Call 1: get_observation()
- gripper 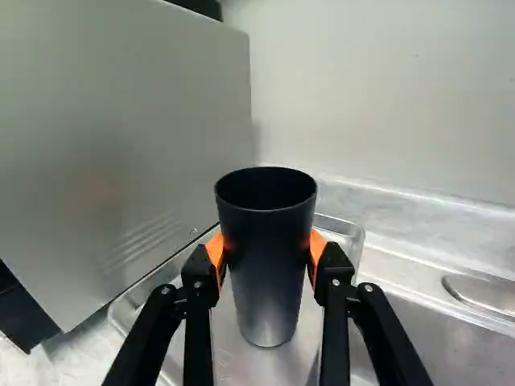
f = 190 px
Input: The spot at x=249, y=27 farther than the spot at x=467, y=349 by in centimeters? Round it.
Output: Roughly 14 centimetres.
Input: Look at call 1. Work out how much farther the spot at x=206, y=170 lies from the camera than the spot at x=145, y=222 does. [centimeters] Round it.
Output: Roughly 6 centimetres.
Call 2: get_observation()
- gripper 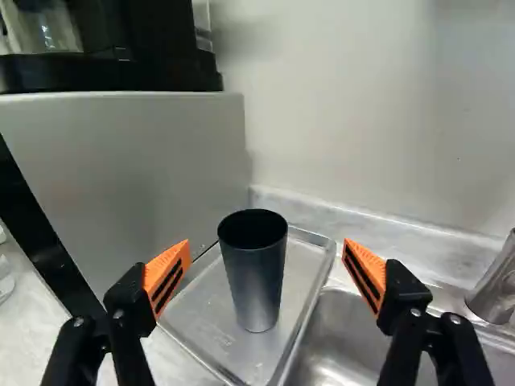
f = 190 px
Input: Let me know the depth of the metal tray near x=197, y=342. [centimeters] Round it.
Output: Roughly 27 centimetres.
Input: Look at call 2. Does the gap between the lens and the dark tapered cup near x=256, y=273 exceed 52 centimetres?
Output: No.
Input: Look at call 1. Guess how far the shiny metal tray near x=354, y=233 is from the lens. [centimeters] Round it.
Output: Roughly 34 centimetres.
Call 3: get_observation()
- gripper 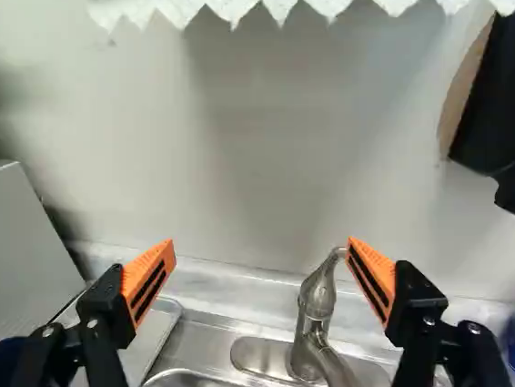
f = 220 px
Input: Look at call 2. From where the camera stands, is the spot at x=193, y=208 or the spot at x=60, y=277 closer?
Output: The spot at x=60, y=277.
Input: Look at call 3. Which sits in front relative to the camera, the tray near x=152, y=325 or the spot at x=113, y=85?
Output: The spot at x=113, y=85.
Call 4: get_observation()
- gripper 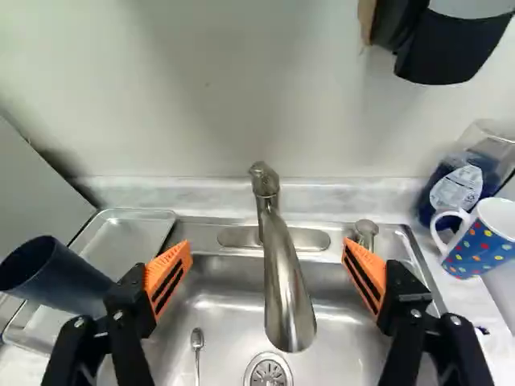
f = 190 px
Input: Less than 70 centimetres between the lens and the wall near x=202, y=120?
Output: Yes.
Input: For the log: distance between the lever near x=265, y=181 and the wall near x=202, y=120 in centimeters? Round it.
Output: Roughly 18 centimetres.
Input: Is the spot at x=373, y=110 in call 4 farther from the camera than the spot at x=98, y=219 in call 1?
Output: Yes.
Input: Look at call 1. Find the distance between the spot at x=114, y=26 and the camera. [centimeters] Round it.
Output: Roughly 16 centimetres.
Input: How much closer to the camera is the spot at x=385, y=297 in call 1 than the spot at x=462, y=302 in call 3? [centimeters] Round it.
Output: 24 centimetres.
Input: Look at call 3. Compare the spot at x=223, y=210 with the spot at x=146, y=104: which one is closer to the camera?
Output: The spot at x=146, y=104.
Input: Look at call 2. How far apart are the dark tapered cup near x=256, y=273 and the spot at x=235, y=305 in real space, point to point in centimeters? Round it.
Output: Roughly 9 centimetres.
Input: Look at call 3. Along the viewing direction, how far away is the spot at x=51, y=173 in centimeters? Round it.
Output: Roughly 43 centimetres.
